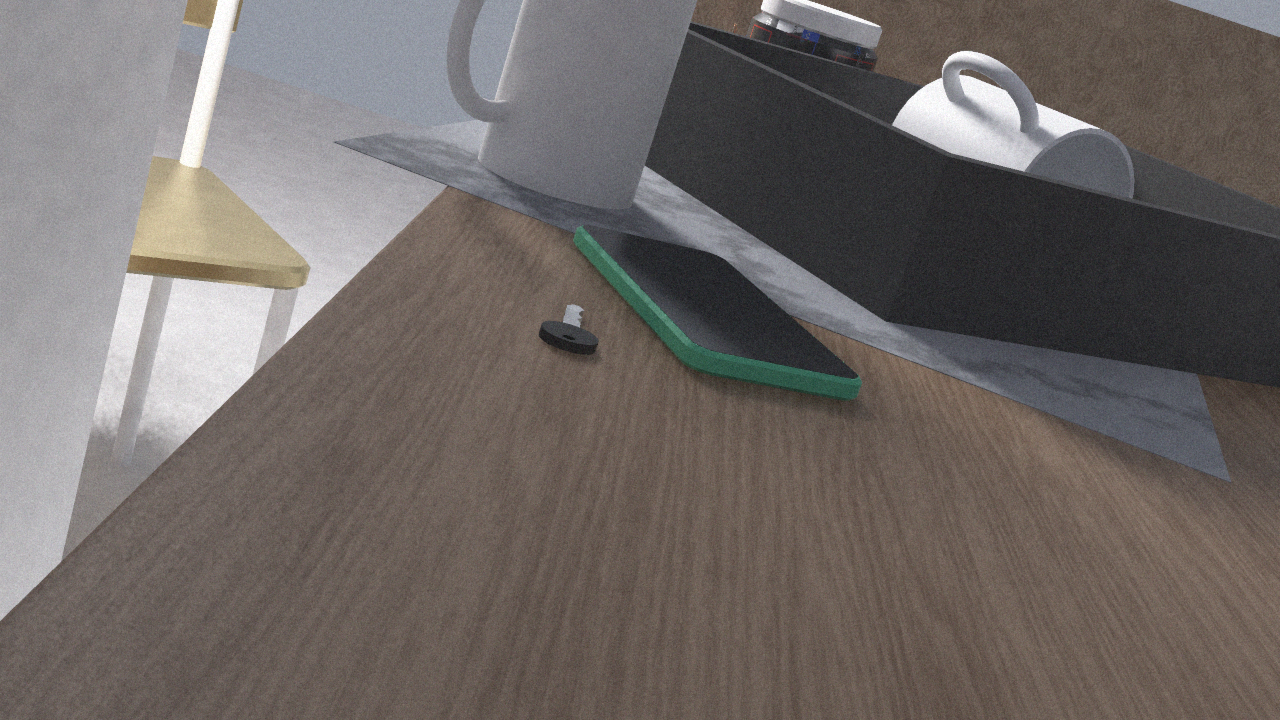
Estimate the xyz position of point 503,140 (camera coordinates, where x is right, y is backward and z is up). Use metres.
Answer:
(-0.062, -0.706, 0.099)

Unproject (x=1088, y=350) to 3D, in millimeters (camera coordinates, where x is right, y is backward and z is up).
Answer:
(212, -738, 4)

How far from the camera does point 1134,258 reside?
0.73 m

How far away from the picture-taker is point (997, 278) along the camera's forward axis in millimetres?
692

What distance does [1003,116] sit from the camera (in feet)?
2.86

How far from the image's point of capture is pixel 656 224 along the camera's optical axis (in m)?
0.71

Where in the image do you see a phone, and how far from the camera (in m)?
(715, 315), 0.556 m

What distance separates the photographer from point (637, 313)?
557 mm

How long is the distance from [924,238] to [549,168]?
168mm

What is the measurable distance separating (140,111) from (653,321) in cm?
76.6

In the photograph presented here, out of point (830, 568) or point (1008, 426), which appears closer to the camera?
point (830, 568)

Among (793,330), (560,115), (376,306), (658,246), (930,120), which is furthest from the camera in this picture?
(930,120)

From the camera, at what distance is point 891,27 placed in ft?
4.34

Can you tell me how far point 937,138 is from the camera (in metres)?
0.90

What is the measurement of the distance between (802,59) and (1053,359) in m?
0.31

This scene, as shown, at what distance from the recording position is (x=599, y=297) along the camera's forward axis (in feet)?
1.85

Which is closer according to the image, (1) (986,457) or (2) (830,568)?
(2) (830,568)

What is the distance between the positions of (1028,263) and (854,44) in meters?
0.35
